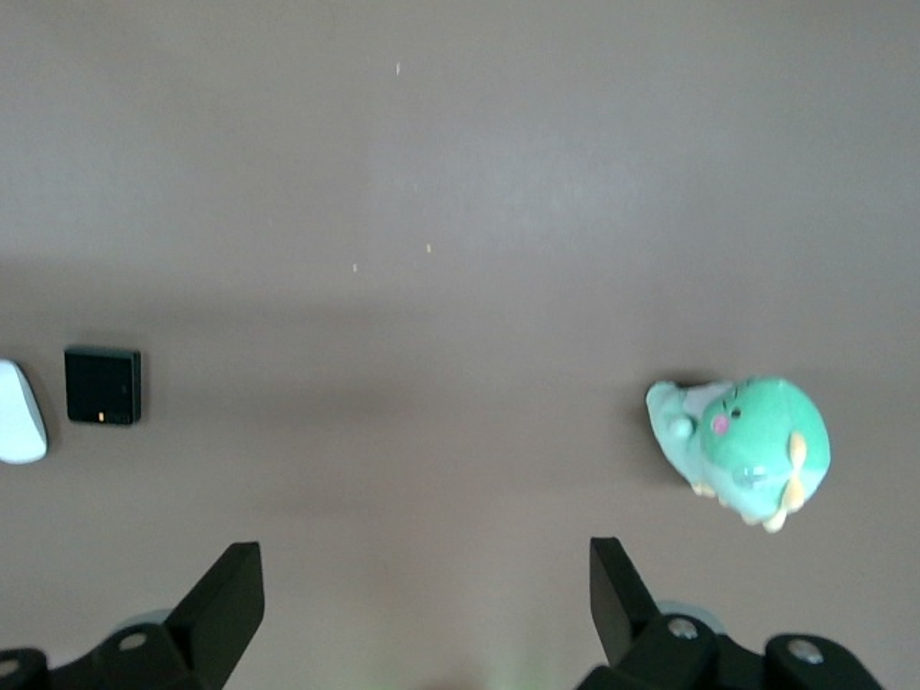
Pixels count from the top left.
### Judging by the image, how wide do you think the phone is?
approximately 7.8 centimeters

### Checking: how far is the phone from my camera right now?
approximately 59.2 centimeters

